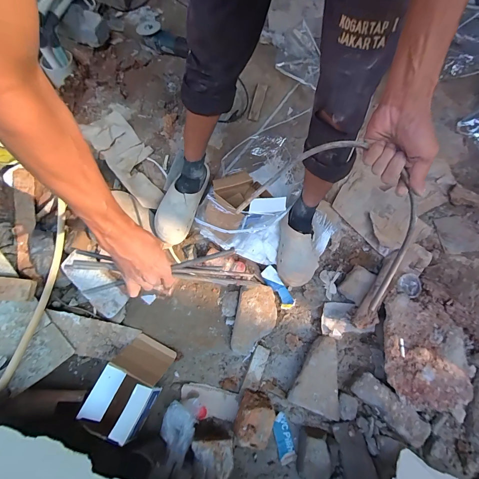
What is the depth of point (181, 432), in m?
0.698
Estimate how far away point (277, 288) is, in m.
0.889
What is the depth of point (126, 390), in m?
0.652
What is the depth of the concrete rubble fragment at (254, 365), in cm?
81.9
